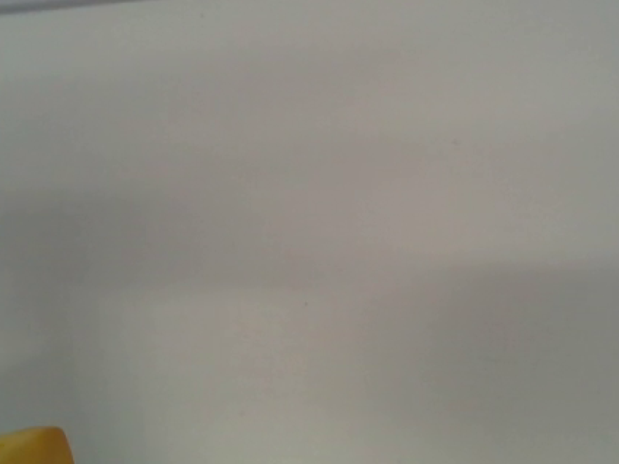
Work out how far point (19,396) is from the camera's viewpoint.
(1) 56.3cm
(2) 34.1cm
2

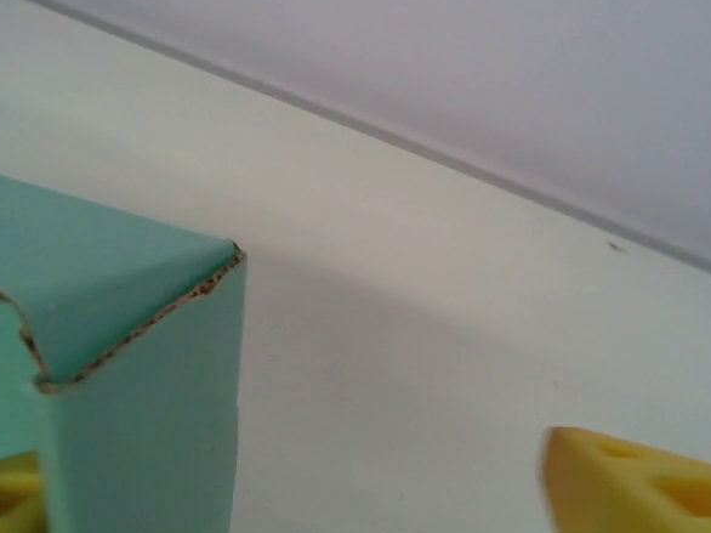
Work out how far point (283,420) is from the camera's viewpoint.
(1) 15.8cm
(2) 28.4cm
2

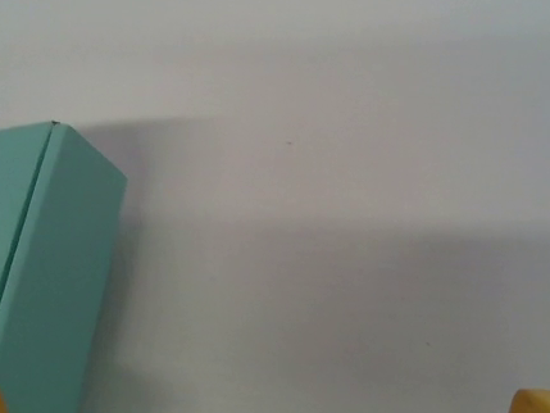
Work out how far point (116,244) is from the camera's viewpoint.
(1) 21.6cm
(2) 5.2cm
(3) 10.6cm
1

